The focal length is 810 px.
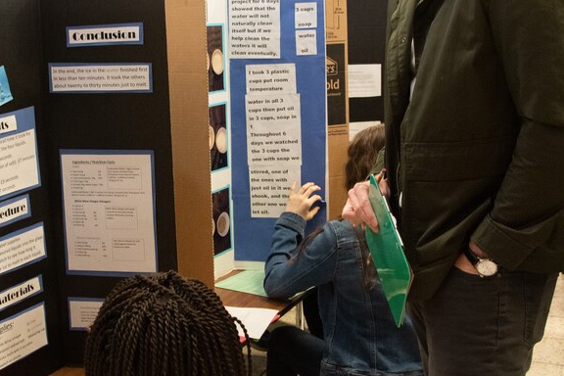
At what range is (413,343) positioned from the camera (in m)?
2.43

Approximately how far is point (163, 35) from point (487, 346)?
979mm

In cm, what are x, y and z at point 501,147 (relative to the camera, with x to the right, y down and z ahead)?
(44, -8, 166)

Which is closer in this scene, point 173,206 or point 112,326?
point 112,326

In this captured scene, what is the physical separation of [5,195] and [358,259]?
103 centimetres

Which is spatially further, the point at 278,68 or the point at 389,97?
the point at 278,68

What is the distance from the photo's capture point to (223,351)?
1.16 m

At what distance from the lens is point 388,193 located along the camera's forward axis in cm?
197

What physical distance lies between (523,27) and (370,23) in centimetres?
173

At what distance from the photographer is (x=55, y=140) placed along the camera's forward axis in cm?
195

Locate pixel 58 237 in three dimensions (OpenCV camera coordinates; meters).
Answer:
(-0.55, 0.12, 1.98)

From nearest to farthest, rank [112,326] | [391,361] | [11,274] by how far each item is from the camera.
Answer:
[112,326] → [11,274] → [391,361]

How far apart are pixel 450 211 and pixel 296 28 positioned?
116cm

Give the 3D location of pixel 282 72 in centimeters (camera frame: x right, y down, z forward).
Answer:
(0, -38, 267)

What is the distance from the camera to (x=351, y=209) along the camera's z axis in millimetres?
2028

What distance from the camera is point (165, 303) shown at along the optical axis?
116 centimetres

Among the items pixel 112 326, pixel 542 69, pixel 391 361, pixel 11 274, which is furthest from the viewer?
pixel 391 361

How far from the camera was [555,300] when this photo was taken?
494 centimetres

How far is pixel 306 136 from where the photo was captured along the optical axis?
2.71 metres

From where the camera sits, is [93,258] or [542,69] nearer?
[542,69]

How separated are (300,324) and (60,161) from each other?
6.15 feet

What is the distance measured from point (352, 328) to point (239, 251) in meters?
0.56

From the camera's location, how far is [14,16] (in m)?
1.83
